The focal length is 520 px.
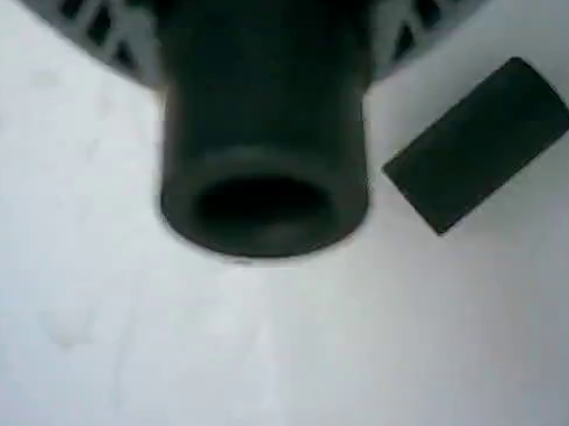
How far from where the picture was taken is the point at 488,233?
0.815 feet

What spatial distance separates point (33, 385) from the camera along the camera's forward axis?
9.32 inches

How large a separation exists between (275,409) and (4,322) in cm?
13.5

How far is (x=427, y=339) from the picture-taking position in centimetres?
23.6

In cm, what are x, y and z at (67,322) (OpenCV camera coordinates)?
(-10.3, 5.2, 24.5)

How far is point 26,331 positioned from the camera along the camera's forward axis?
24.5 cm

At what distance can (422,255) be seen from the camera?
0.810ft

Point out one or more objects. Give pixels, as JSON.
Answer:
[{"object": "black sleeve", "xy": [265, 163]}]

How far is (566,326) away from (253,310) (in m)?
0.139

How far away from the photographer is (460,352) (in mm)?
233

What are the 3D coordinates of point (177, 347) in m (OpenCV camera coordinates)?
(-0.050, 0.062, 0.239)

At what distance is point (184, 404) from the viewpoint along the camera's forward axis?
0.232 metres

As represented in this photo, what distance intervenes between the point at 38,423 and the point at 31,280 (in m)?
0.066

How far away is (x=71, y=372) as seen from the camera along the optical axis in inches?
9.37

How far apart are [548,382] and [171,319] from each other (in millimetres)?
170
